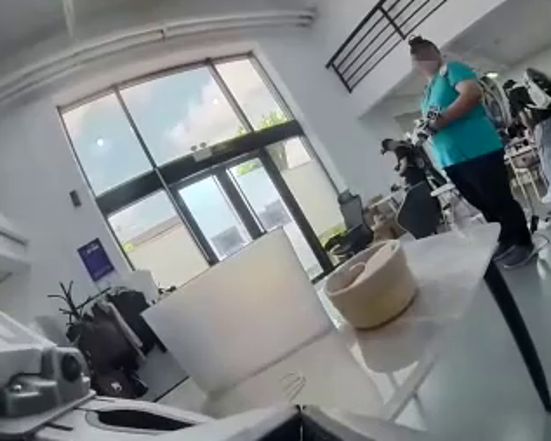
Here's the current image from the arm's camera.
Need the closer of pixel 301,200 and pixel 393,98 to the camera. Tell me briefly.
Pixel 301,200, I think.

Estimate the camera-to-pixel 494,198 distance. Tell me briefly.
Somewhere near 1.47 m.

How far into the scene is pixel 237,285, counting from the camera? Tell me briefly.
Pixel 237,285 sits about 0.50 m away.

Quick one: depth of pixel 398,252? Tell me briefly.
Roughly 0.43 m.

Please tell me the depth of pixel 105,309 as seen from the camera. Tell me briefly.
Roughly 2.55 m.

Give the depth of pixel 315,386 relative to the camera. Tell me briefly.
Close to 0.34 m.

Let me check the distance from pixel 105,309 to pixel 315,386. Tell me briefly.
3.04 m

